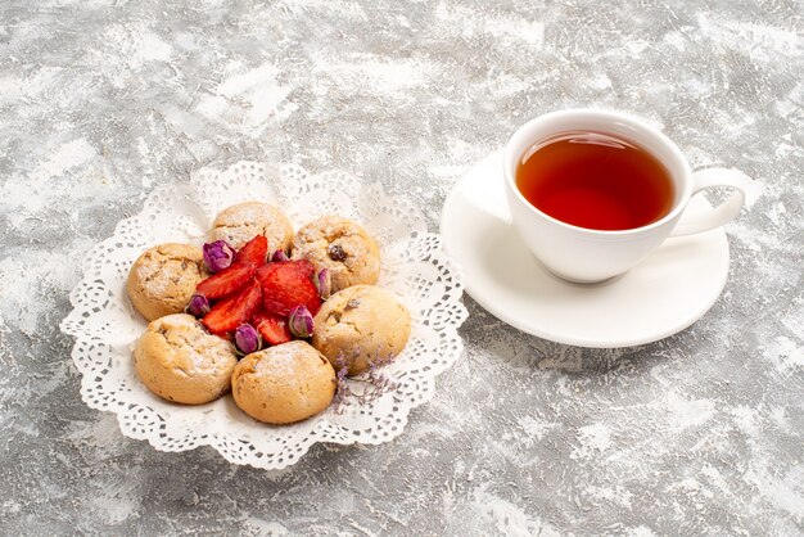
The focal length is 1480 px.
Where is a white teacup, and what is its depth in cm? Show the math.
Pixel: (599, 243)
Edge pixels: (509, 202), (742, 197)
Size in pixels = sqrt((742 - 509)**2 + (202 - 197)**2) = 233 px
Physical size ~ 12.1 cm
Distance from the camera = focal length * physical size / size in pixels = 1480 * 12.1 / 233 = 76.9 cm
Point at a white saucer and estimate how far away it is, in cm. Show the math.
Pixel: (561, 299)
Edge pixels: (443, 238), (708, 307)
Size in pixels = sqrt((708 - 443)**2 + (307 - 238)**2) = 274 px
Physical size ~ 14.5 cm
Distance from the camera = focal length * physical size / size in pixels = 1480 * 14.5 / 274 = 78.3 cm
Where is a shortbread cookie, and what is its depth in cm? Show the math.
Pixel: (284, 383)
Edge pixels: (231, 389), (335, 377)
Size in pixels = sqrt((335 - 231)**2 + (389 - 377)**2) = 105 px
Physical size ~ 5.0 cm
Distance from the camera = focal length * physical size / size in pixels = 1480 * 5.0 / 105 = 70.5 cm
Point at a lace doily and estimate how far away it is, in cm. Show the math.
Pixel: (222, 416)
Edge pixels: (64, 332), (461, 289)
Size in pixels = sqrt((461 - 64)**2 + (332 - 289)**2) = 399 px
Physical size ~ 20.4 cm
Distance from the camera = focal length * physical size / size in pixels = 1480 * 20.4 / 399 = 75.7 cm
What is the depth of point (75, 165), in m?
0.881
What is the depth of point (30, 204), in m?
0.858
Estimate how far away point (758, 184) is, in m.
0.885
